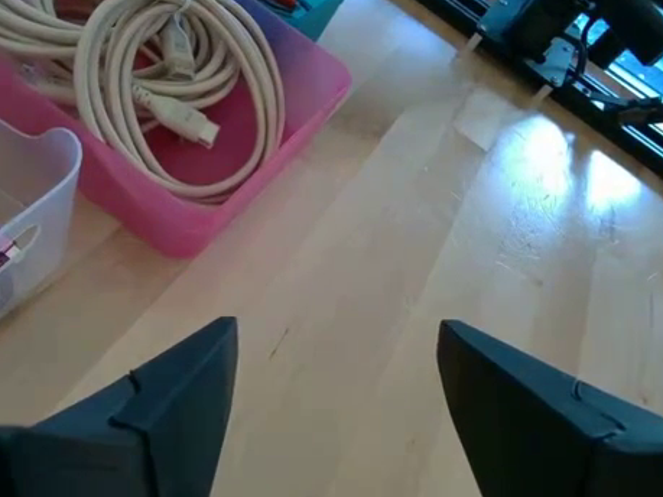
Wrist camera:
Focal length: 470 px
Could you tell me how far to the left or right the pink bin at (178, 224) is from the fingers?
left: 0.073 m

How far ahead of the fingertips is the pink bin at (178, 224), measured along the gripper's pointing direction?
approximately 0.147 m

